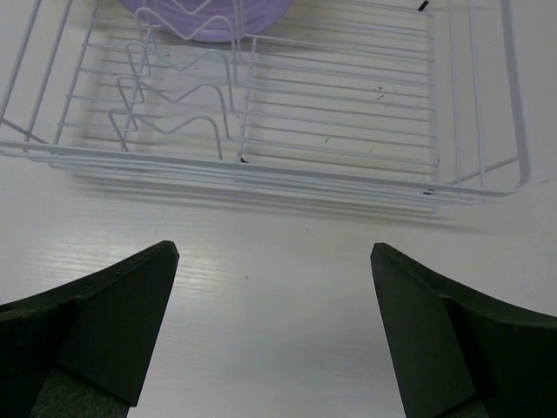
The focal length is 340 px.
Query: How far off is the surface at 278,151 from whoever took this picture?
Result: Estimated at 34.9 cm.
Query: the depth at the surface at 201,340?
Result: About 29.8 cm.
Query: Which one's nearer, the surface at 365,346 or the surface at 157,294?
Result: The nearer one is the surface at 157,294.
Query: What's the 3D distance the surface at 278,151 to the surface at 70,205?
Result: Around 20.5 cm, point to point.
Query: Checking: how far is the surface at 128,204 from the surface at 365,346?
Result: I get 25.6 cm.
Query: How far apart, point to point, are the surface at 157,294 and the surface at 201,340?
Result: About 18.8 cm, straight-line.
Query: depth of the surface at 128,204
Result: It's 32.4 cm away.
